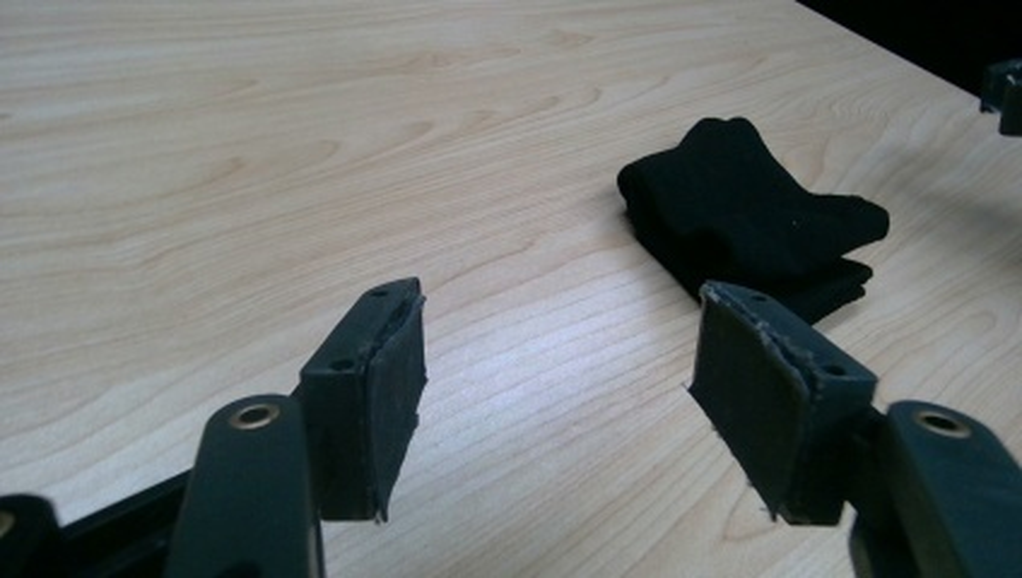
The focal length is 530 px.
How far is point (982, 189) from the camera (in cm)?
33.3
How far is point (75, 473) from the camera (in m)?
0.14
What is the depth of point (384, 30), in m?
0.33
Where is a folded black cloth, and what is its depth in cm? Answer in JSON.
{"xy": [746, 217], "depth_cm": 20.9}
